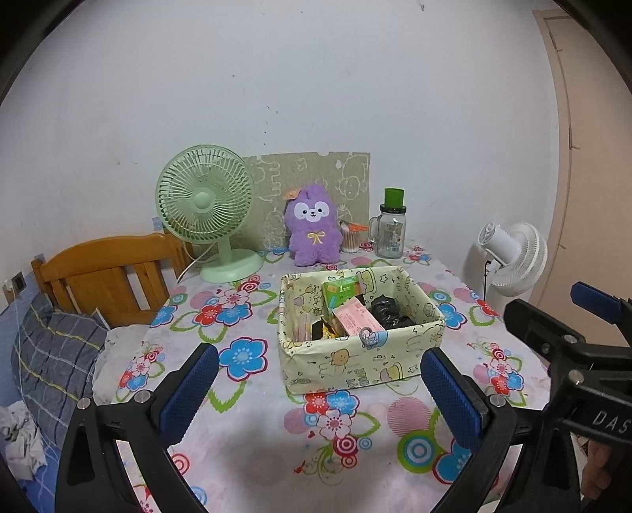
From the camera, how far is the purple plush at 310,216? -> About 23.9 inches
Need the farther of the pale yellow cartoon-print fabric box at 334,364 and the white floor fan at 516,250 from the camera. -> The white floor fan
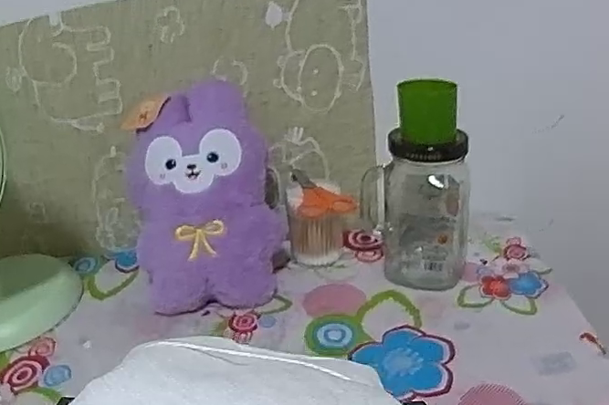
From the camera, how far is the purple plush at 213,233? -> About 19.7 inches
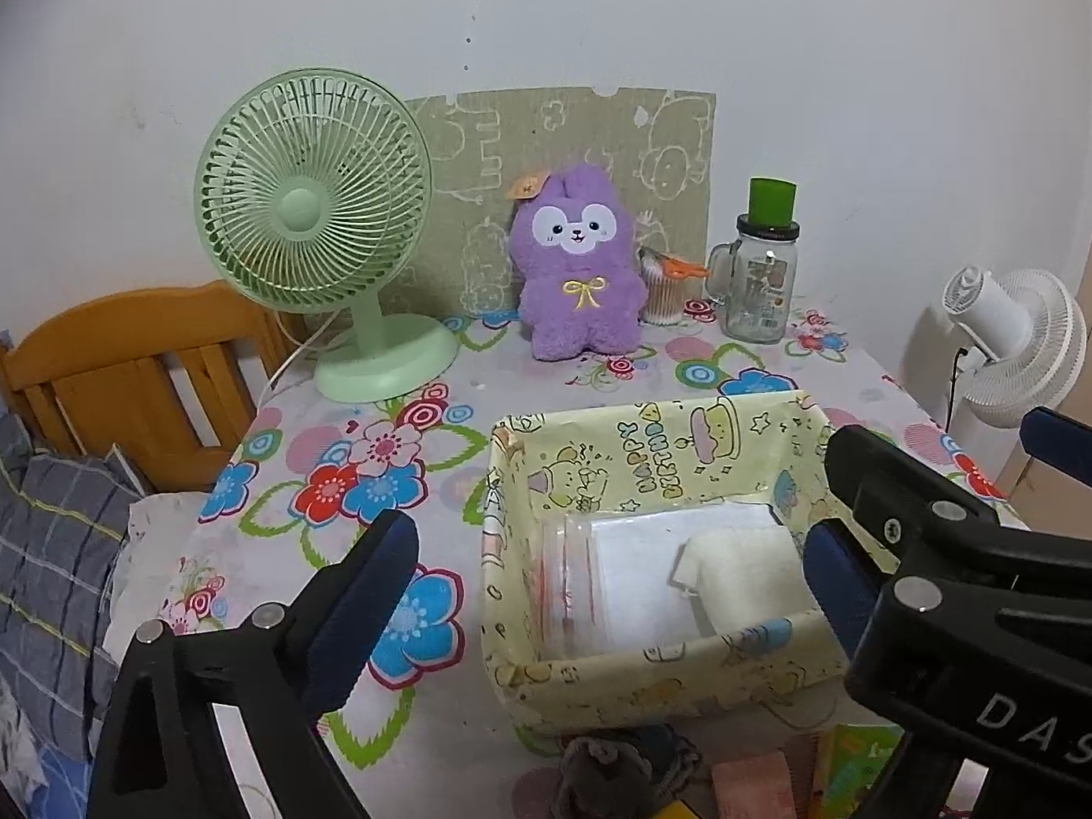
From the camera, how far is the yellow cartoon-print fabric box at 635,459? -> About 11.4 inches
